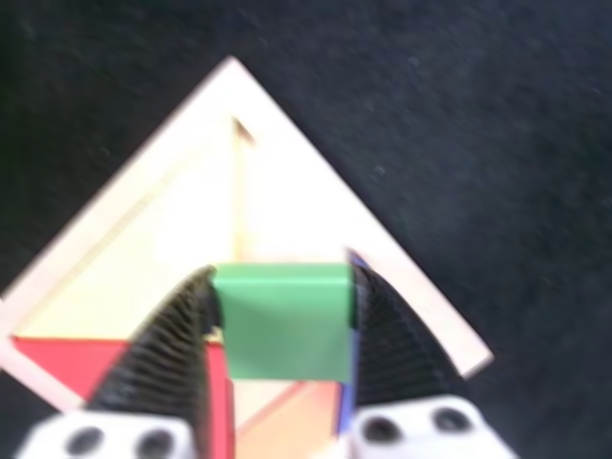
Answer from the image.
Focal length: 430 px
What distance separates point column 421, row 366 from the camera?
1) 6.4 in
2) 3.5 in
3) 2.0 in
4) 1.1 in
2) 3.5 in
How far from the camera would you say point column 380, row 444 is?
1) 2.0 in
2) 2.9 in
2) 2.9 in
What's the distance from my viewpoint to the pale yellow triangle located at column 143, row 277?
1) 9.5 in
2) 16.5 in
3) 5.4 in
3) 5.4 in
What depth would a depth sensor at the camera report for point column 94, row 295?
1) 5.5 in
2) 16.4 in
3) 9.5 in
1) 5.5 in
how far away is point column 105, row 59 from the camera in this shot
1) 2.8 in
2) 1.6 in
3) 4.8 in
3) 4.8 in
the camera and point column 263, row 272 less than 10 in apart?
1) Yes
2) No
1) Yes
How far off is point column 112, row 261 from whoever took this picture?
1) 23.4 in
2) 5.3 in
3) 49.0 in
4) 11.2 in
2) 5.3 in
